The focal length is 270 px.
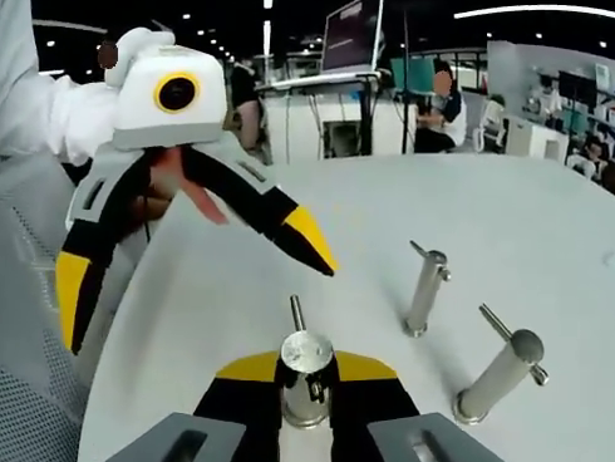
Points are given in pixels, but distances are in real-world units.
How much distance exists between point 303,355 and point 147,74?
0.527 ft

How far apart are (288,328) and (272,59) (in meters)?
4.928

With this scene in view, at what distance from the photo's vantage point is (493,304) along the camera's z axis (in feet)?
0.576

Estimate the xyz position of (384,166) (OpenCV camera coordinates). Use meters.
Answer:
(0.144, -0.120, 0.472)

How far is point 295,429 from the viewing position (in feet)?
0.370

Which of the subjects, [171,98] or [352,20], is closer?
[171,98]

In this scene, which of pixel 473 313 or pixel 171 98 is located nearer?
pixel 171 98

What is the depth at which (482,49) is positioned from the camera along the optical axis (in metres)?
3.366

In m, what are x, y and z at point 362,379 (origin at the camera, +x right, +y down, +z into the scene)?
(0.020, 0.051, 0.081)

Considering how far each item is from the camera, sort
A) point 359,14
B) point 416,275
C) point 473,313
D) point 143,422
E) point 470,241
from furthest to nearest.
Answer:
point 359,14 → point 470,241 → point 416,275 → point 473,313 → point 143,422

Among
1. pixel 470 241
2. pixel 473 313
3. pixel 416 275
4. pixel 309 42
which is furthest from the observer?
pixel 309 42

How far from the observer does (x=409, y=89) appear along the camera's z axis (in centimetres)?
153.7

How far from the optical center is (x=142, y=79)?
0.361 ft

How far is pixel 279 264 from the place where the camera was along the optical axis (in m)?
0.240

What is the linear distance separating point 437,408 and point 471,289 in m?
0.115

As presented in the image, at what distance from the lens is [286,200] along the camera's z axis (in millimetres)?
178

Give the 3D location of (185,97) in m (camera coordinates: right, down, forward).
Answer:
(-0.071, -0.079, 0.130)

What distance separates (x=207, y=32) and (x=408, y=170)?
16.965 ft

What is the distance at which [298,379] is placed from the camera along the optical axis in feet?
0.291

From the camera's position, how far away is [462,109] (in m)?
1.820

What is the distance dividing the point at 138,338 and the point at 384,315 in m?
0.187

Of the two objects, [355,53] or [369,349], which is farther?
[355,53]

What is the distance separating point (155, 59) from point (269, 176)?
113mm
